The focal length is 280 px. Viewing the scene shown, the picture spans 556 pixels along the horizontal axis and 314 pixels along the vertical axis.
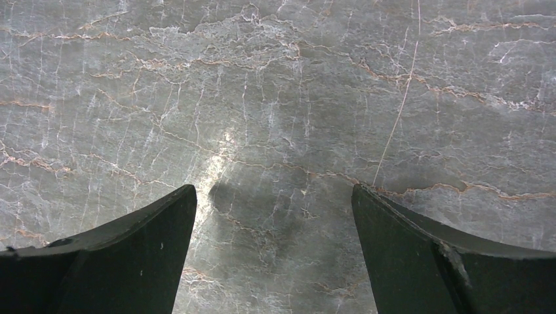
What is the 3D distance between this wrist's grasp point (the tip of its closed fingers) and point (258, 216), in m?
0.022

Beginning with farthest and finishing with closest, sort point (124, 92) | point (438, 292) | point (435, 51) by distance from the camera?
1. point (124, 92)
2. point (435, 51)
3. point (438, 292)

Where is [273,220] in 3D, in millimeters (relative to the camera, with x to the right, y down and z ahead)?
(-2, 35, 160)

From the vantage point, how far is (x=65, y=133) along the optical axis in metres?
0.184

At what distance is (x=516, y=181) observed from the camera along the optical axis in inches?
5.60

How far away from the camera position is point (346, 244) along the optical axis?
0.503 ft

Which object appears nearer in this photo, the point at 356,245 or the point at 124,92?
the point at 356,245

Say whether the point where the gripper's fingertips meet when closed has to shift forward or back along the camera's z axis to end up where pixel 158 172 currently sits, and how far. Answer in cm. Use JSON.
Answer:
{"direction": "forward", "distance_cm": 2.3}

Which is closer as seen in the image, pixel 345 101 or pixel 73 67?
pixel 345 101

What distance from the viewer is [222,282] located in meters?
0.163

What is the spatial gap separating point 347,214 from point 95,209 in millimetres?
155

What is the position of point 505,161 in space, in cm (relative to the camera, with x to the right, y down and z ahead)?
(11.7, 0.2, 14.4)

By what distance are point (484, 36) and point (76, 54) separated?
0.805ft

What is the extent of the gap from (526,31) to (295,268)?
0.571ft

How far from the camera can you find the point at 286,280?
0.157 metres

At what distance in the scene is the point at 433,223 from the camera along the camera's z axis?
92 millimetres

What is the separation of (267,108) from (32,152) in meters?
0.161

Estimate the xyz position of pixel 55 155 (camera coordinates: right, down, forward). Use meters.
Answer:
(-0.145, -0.002, 0.184)

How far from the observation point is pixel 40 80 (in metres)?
0.189

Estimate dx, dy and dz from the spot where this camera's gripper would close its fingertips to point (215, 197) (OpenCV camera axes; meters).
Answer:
(-0.034, 0.007, 0.016)

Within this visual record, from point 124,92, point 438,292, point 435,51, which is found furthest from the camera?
point 124,92

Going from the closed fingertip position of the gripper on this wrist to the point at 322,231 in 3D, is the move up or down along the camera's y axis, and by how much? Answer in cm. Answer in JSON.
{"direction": "down", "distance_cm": 2.4}

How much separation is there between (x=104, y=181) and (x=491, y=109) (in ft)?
0.741

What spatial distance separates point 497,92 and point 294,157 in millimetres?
111

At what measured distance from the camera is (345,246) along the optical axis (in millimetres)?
153

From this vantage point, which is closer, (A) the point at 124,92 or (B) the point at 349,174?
(B) the point at 349,174

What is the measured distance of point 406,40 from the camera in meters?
0.154
